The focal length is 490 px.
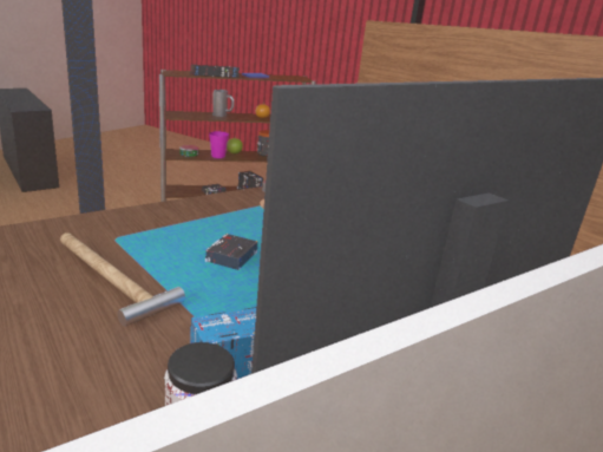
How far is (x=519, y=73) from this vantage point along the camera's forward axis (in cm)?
110.3

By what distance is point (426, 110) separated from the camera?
477 mm

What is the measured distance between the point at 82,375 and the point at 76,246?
0.347m

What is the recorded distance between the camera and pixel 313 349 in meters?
0.516

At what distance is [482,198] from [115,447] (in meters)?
0.474

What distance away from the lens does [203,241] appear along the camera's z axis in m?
1.027

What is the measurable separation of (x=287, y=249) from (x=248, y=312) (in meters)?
0.249

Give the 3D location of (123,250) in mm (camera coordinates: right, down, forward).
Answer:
(-357, 50, 951)

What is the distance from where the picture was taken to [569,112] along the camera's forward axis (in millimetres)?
619

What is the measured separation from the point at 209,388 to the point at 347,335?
157mm

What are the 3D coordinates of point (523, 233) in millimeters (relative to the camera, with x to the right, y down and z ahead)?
(280, 9, 669)

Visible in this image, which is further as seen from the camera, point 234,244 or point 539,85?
point 234,244

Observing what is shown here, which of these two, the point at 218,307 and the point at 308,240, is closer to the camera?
the point at 308,240

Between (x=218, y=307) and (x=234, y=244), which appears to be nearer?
(x=218, y=307)

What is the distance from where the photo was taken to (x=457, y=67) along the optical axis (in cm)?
121.5

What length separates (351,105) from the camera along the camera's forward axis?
0.421 metres

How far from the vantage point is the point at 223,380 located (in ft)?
1.626
